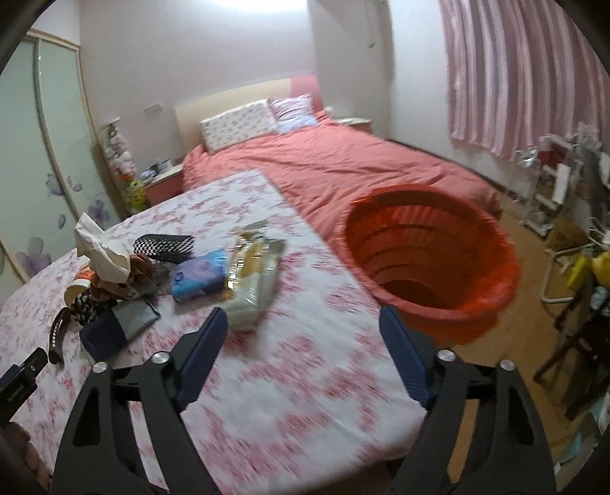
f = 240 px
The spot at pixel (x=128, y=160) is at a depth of 161.7 cm.
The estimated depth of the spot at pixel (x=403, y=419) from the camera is 12.6 cm.
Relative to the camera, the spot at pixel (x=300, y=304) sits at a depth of 22.5 cm.
